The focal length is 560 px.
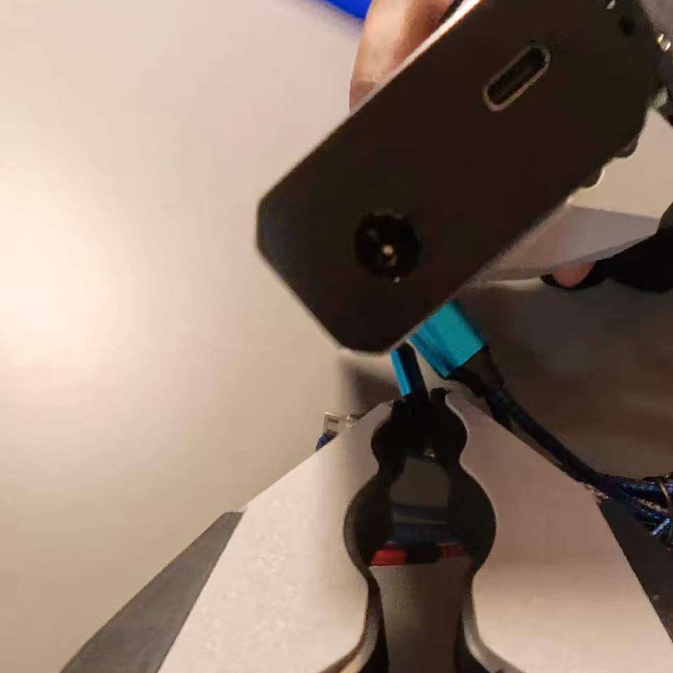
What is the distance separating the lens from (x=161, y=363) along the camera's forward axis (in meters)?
0.217

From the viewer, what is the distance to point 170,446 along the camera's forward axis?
195 mm

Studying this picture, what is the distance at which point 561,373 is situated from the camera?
27.5 centimetres

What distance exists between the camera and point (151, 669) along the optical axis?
6.6 cm

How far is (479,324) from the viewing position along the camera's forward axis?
28.3cm

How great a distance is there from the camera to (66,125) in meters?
0.291

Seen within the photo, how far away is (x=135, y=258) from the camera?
24.9 cm

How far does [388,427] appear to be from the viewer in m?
0.120

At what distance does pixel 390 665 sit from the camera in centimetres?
15.8

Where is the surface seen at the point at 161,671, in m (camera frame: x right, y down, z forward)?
(-0.021, 0.042, 0.066)
